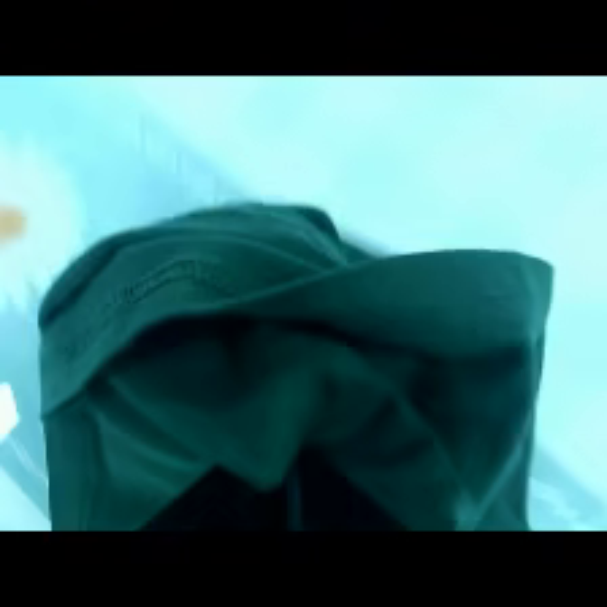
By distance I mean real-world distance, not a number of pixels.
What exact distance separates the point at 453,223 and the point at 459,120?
5.8cm

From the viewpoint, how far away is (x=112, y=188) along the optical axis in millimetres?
407

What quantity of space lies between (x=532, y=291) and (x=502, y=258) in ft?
0.079

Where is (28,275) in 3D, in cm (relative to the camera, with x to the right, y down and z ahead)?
(-16.1, -4.3, 42.6)

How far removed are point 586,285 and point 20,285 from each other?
1.158 ft

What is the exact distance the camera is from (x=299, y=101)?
0.370m

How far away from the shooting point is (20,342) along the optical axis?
431 millimetres

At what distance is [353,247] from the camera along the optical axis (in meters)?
0.365

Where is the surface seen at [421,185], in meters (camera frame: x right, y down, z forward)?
(0.090, -0.087, 0.353)

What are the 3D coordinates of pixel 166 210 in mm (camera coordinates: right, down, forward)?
(-62, -82, 397)

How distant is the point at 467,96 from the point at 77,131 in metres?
0.245

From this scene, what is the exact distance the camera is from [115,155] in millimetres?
405

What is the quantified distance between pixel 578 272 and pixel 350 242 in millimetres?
123

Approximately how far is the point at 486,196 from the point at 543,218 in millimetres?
32

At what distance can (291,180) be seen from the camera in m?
0.373

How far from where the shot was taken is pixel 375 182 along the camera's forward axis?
360 millimetres

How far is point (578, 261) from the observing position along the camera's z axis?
1.095 feet

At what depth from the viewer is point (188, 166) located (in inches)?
15.41
